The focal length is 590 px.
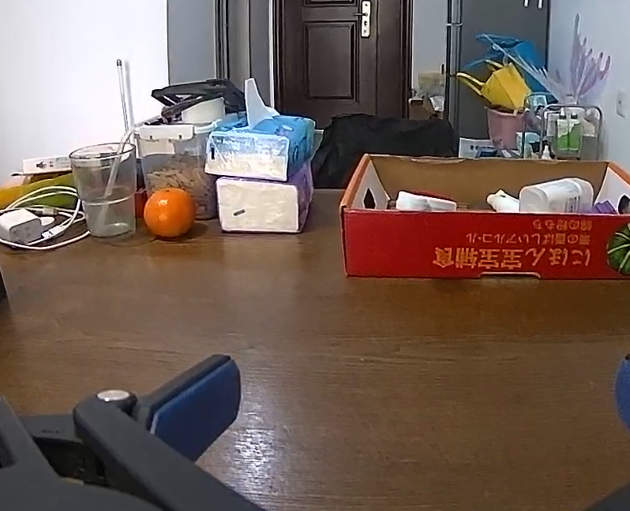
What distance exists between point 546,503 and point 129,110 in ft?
9.767

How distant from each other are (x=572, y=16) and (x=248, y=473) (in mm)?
2772

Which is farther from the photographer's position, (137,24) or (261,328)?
(137,24)

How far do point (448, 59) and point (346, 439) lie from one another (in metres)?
3.204

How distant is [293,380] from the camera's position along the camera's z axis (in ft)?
1.406

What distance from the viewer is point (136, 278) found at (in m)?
0.606

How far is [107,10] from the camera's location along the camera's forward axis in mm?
2739

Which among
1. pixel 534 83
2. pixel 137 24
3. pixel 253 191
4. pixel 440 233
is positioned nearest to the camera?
pixel 440 233

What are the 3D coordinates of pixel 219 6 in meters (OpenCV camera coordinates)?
(-0.685, -1.613, 3.638)

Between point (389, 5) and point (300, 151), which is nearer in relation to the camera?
point (300, 151)

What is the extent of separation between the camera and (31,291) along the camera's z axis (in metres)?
0.582

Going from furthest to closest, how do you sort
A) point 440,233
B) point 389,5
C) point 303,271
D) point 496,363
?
point 389,5 → point 303,271 → point 440,233 → point 496,363

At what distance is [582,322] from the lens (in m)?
0.469

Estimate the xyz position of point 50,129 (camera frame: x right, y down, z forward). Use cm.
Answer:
(-149.4, -65.7, 301.0)

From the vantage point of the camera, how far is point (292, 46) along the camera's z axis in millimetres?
4813

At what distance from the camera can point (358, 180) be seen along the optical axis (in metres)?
0.653

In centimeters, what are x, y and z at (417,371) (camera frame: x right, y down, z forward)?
(7.4, 8.6, 42.8)

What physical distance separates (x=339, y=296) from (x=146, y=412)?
44.9 centimetres

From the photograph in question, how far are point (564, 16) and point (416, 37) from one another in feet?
7.198

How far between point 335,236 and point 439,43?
14.514 ft

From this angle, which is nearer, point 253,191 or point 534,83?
point 253,191

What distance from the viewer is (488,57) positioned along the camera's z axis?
9.520 feet

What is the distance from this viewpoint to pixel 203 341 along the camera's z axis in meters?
0.486
